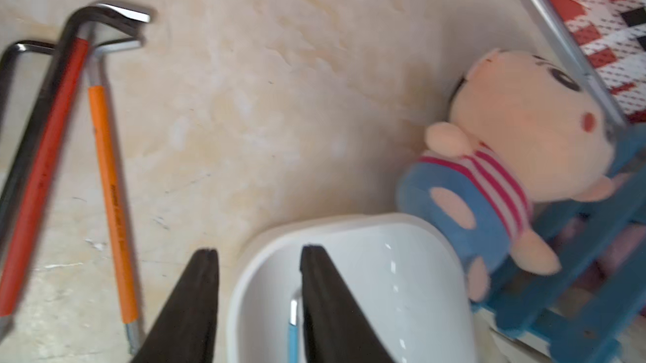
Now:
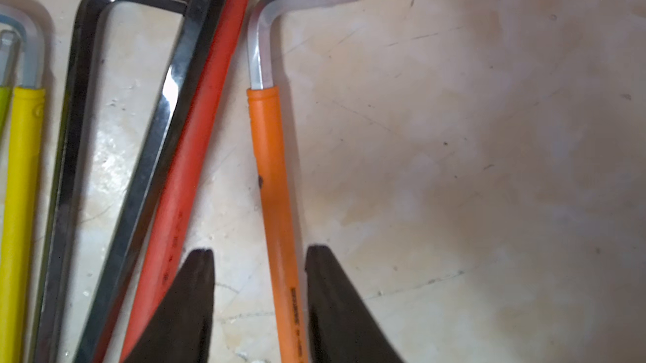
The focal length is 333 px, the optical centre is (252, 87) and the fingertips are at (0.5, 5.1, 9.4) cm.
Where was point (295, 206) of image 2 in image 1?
[116, 145]
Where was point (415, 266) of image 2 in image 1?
[184, 174]
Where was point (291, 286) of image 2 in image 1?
[112, 184]
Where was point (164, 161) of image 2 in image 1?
[40, 120]
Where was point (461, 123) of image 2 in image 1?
[198, 99]
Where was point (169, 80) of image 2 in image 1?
[44, 82]
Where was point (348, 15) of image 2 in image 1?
[139, 53]
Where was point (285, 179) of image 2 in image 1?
[110, 132]
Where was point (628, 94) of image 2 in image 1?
[271, 81]
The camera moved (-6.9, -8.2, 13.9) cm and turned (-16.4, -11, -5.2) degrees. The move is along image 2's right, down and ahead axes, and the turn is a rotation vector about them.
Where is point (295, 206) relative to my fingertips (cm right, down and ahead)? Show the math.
Same point in image 1: (116, 145)
Lens distortion: small
Corrected for the turn = (116, 145) rotated by (16.4, 11, 5.2) degrees = (186, 39)
Parallax in y = 39 - 206 = -167 px
Pixels from centre = 39 - 87 = -48 px
Depth = (focal length · move down - pixels from centre · move ahead) / parallax = (333 · (-8.2) - (-48) · 13.9) / (-167) = (-2730.6 - (-667.2)) / (-167) = -2063.4 / (-167) = 12.4 cm
Right of the camera ≈ 1.6 cm
Down from the camera ≈ 4.1 cm
From the fingertips = (right, down, depth) - fingertips = (1.6, 4.1, 12.4) - (0.5, 5.1, 9.4) = (1.1, -1.0, 3.0) cm
Is that point where the fingertips would close? no
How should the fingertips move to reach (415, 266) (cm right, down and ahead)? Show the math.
Same point in image 1: (184, 174)
Lens distortion: small
Corrected for the turn = (184, 174) rotated by (16.4, 11, 5.2) degrees = (247, 73)
Parallax in y = 73 - 266 = -193 px
Pixels from centre = 73 - 87 = -14 px
Depth = (focal length · move down - pixels from centre · move ahead) / parallax = (333 · (-8.2) - (-14) · 13.9) / (-193) = (-2730.6 - (-194.6)) / (-193) = -2536 / (-193) = 13.1 cm
Right of the camera ≈ 6.5 cm
Down from the camera ≈ 6.5 cm
From the fingertips = (right, down, depth) - fingertips = (6.5, 6.5, 13.1) - (0.5, 5.1, 9.4) = (6.0, 1.4, 3.7) cm
Is that point where the fingertips would close? no
